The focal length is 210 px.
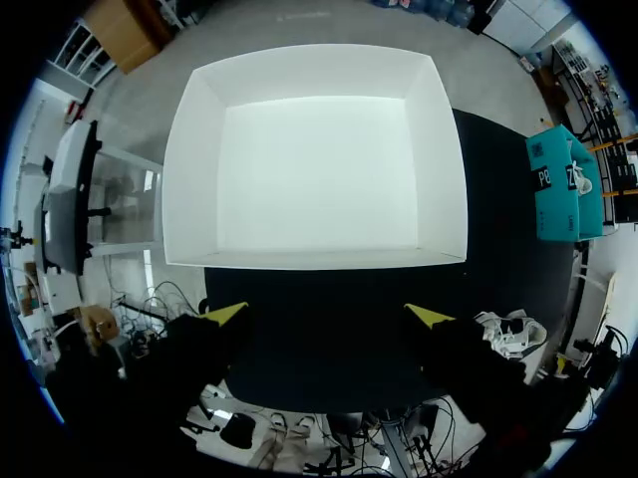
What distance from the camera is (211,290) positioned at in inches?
14.13

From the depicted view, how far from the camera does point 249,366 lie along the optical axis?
0.362 metres

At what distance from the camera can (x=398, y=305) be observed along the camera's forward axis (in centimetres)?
35.2

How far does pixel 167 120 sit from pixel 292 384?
185.5 centimetres

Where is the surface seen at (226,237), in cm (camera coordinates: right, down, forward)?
(-17.4, 0.5, 35.2)

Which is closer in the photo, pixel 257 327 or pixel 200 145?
pixel 200 145

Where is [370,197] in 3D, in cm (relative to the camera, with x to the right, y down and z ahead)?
(8.0, -6.3, 34.6)

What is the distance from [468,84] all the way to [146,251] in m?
2.757

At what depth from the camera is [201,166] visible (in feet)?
0.977

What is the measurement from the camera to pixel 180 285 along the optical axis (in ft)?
3.789

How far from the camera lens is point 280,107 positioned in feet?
1.124

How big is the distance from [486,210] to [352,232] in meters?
0.304

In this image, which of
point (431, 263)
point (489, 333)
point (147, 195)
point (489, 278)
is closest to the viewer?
point (431, 263)

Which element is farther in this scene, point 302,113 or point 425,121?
point 302,113

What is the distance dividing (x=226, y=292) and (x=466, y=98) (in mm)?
1735

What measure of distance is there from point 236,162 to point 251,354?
376 millimetres

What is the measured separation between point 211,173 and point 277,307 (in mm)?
270

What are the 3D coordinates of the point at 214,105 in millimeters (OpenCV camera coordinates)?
(-206, -247, 304)

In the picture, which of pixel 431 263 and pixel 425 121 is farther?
pixel 425 121

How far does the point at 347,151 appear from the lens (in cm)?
34.4

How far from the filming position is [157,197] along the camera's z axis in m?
1.043

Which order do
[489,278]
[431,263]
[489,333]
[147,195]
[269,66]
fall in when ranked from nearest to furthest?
[431,263]
[269,66]
[489,333]
[489,278]
[147,195]

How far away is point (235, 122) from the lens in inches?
13.59
